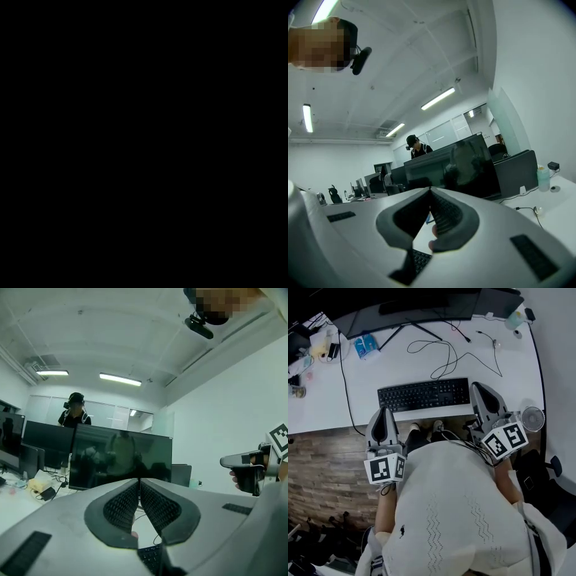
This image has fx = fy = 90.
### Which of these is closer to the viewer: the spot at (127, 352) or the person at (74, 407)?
The person at (74, 407).

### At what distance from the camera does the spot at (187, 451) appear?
188 cm.

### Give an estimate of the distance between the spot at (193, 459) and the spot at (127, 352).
309 cm.

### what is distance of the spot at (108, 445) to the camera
47 cm.

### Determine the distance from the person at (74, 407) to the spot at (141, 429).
277 cm.

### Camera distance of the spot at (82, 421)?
105 cm.

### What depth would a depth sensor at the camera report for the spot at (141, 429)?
361 cm.

